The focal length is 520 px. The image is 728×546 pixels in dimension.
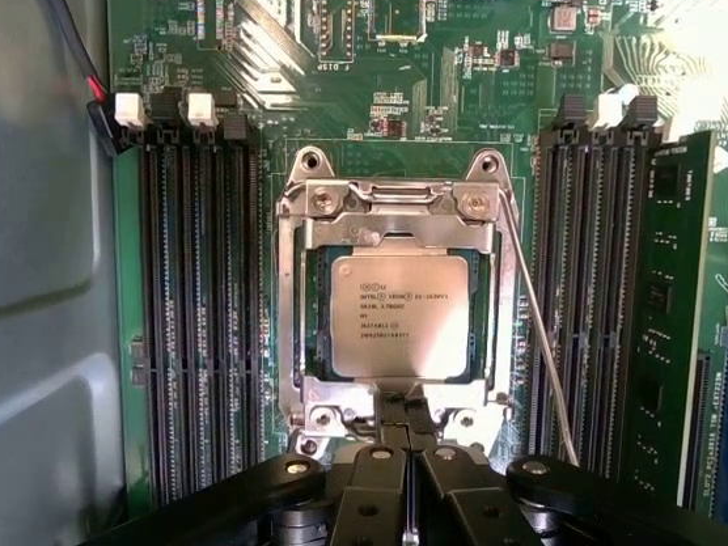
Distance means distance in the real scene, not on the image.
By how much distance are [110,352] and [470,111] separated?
5.44 inches

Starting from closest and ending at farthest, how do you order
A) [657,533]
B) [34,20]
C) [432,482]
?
[657,533] → [432,482] → [34,20]

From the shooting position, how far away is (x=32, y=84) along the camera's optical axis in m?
0.124

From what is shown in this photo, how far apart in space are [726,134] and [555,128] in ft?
0.195

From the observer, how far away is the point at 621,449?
0.169 meters

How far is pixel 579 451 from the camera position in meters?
0.172

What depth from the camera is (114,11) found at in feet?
0.509

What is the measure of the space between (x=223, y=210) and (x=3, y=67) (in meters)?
0.065

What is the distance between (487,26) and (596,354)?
10.9cm

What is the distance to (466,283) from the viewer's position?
6.24 inches

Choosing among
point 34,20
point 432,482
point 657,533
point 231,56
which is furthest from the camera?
point 231,56

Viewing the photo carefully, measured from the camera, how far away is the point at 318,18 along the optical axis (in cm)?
15.6

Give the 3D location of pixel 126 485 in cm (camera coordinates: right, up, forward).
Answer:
(-8.1, -7.2, 17.5)

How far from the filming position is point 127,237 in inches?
6.37

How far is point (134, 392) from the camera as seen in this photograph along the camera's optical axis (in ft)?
0.557

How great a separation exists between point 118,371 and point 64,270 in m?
0.044

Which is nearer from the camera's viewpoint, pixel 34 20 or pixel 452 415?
pixel 34 20

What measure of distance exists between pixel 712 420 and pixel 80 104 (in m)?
0.225

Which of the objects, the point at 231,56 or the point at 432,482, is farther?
the point at 231,56

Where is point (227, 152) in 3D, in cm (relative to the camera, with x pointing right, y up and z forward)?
(-4.2, 3.7, 15.6)

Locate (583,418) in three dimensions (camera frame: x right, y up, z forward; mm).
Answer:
(73, -48, 170)

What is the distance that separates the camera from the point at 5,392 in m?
0.119

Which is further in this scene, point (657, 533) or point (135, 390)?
point (135, 390)
